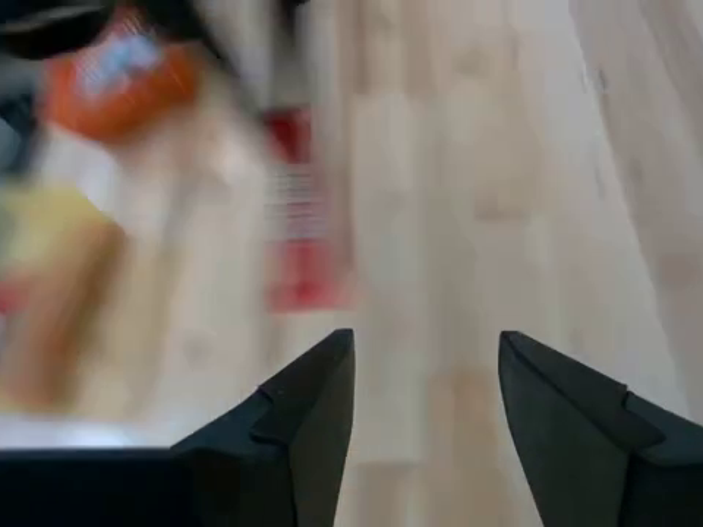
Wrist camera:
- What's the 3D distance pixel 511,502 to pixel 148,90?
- 47.0 cm
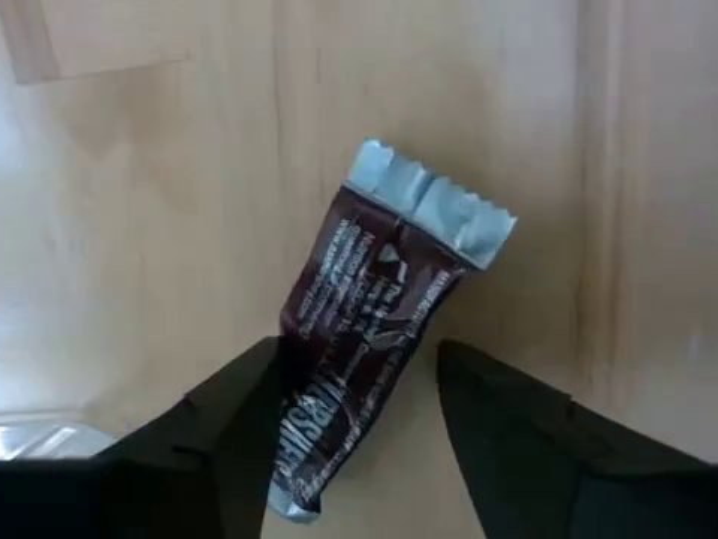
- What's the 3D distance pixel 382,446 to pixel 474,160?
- 6.5 cm
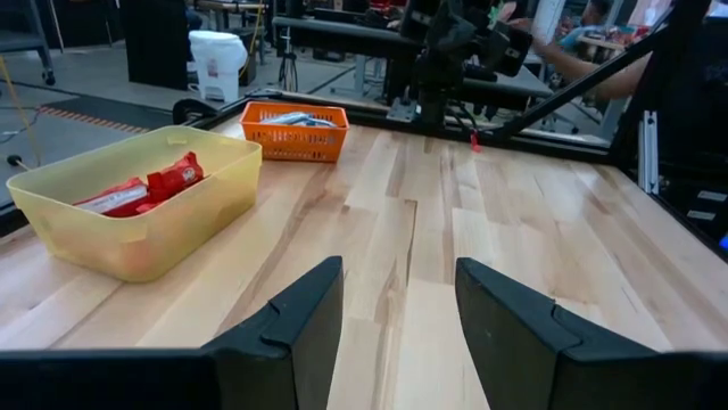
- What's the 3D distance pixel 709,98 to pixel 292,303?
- 86.5 cm
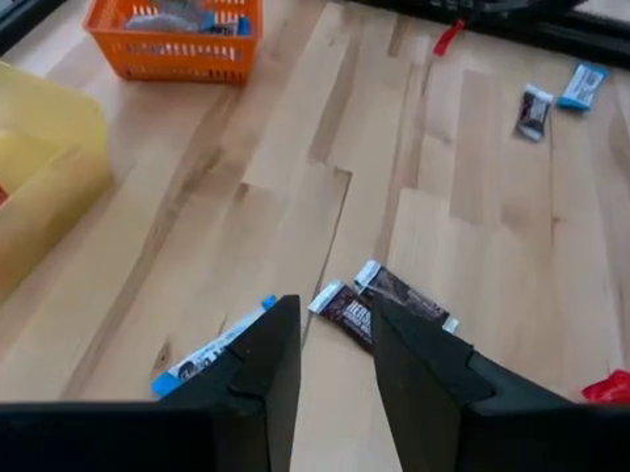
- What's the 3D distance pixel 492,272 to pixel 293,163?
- 18.6 cm
